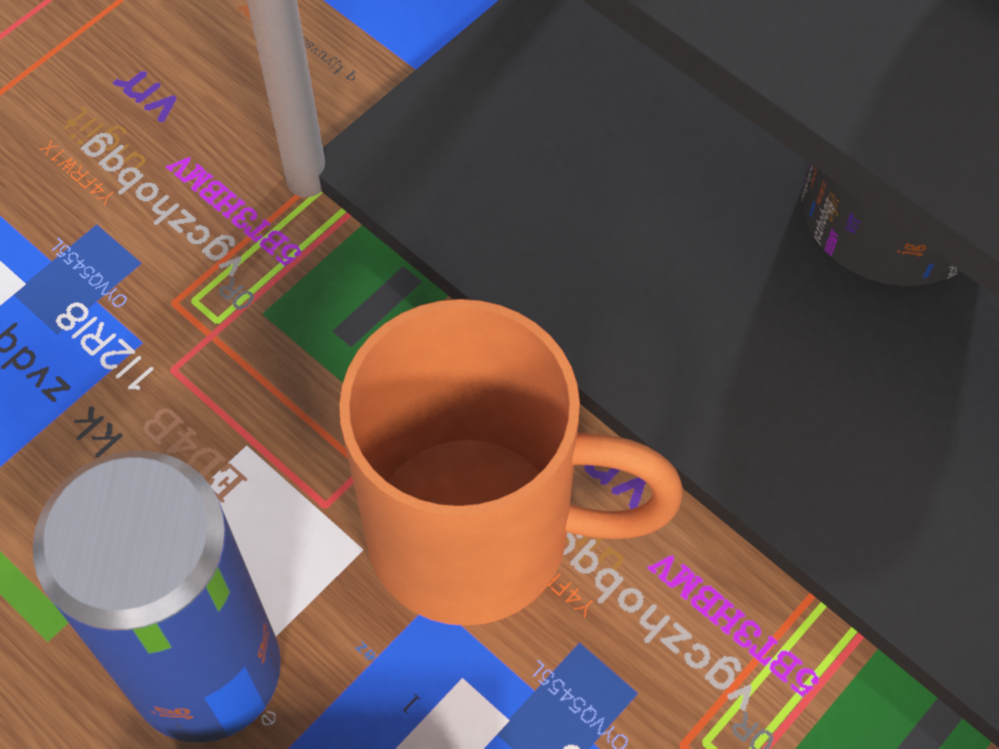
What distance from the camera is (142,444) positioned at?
0.594m

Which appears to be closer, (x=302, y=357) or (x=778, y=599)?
(x=778, y=599)

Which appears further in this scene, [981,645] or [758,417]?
[758,417]

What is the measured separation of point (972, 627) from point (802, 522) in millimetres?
68

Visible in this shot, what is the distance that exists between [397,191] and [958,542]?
0.254 m

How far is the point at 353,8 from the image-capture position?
0.689 metres

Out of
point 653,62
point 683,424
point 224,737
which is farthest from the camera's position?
point 653,62

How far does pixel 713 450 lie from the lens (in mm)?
580

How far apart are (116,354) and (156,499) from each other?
18.5cm

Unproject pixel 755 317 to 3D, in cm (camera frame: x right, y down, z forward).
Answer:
(9.8, -2.2, 60.5)

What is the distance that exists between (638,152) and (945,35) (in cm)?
25.8

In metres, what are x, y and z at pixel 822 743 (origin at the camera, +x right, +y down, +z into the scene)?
(0.111, 0.127, 0.543)

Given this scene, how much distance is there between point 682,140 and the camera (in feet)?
2.108

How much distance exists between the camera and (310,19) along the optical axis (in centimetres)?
68.6

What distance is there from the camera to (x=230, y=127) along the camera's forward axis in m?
0.660

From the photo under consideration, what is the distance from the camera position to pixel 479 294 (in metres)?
0.610

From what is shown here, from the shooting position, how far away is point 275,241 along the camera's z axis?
63.5 cm
